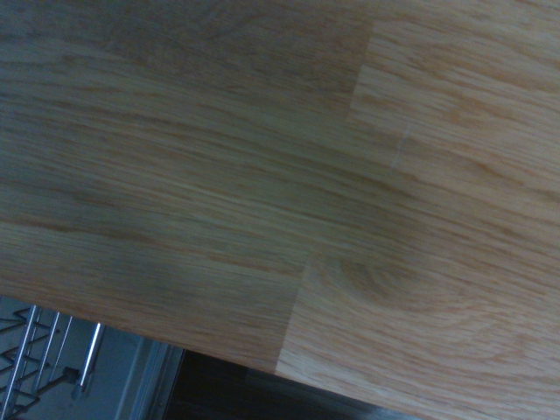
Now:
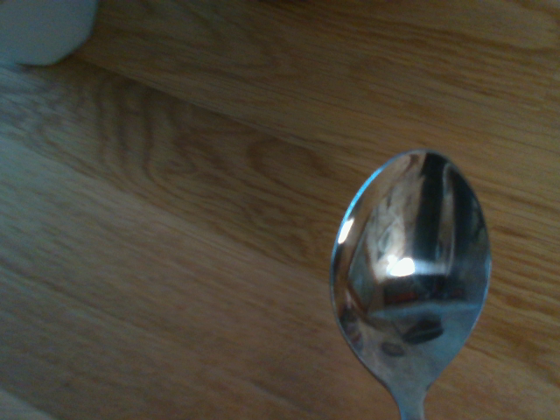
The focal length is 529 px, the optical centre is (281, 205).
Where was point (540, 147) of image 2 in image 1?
out of view
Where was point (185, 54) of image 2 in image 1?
out of view
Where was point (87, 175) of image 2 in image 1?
out of view
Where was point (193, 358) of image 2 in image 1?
out of view
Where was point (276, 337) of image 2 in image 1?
out of view
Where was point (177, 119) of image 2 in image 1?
out of view
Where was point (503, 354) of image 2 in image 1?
out of view
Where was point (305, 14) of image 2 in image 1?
out of view
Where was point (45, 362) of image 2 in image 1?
out of view
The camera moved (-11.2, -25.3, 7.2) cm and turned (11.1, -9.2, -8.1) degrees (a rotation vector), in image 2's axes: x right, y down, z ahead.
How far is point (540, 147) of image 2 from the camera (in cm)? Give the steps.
In image 1: out of view, so can't triangulate
Depth ≈ 22.1 cm
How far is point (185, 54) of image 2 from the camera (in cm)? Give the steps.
In image 1: out of view, so can't triangulate
Depth ≈ 25.3 cm
